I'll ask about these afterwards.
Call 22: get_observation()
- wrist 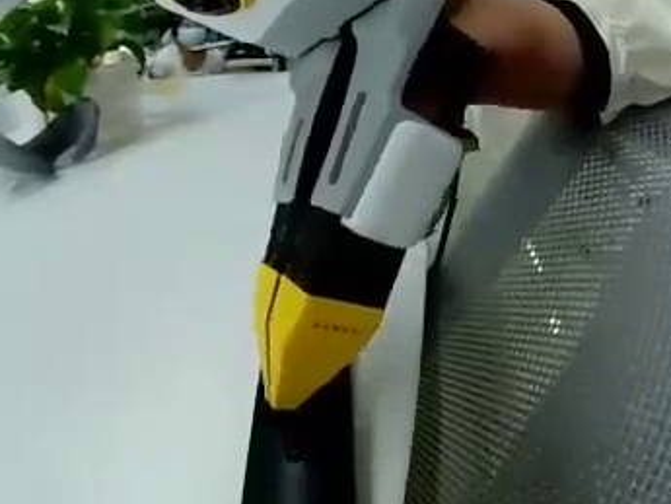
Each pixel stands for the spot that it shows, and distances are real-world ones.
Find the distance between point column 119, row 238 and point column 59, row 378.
Approximately 14.5 cm.
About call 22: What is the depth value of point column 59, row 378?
Approximately 16.3 cm.
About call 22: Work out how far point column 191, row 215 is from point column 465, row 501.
Approximately 28.0 cm.
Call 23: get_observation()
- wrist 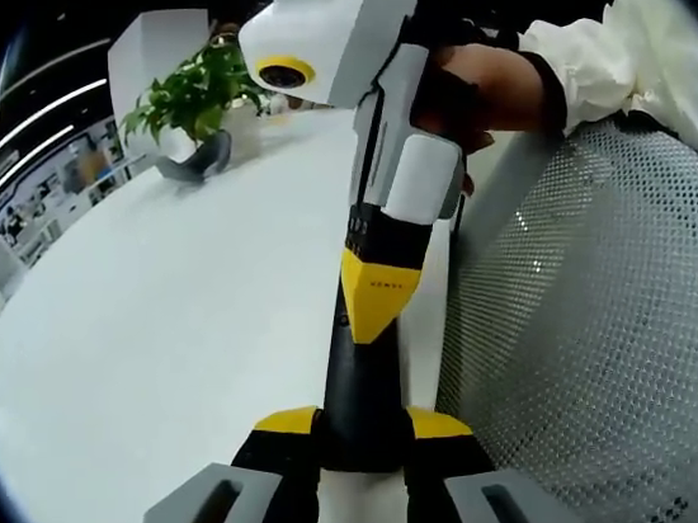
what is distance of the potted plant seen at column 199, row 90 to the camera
Approximately 40.8 cm.
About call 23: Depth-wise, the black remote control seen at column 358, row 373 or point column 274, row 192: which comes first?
The black remote control seen at column 358, row 373.
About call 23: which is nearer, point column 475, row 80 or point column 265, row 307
Point column 475, row 80.
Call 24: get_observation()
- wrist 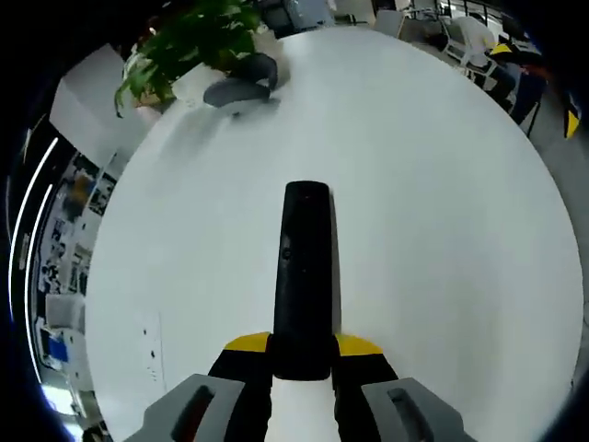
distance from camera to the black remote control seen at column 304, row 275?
Approximately 12.8 cm.
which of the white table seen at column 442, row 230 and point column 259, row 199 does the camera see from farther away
Point column 259, row 199.
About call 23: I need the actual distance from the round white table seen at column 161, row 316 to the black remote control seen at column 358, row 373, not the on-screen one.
Approximately 18.4 cm.
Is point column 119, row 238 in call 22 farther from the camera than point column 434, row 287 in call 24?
Yep.
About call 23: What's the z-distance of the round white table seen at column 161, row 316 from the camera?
Approximately 19.0 cm.
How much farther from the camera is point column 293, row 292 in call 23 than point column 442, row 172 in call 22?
10.9 cm.
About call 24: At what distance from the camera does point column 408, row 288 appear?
Approximately 12.8 cm.
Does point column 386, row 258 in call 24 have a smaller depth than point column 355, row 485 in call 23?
Nope.
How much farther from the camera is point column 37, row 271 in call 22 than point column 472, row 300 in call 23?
7.5 cm.
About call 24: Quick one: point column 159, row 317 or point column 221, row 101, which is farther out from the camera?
Point column 221, row 101.
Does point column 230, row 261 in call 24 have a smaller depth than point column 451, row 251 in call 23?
Yep.
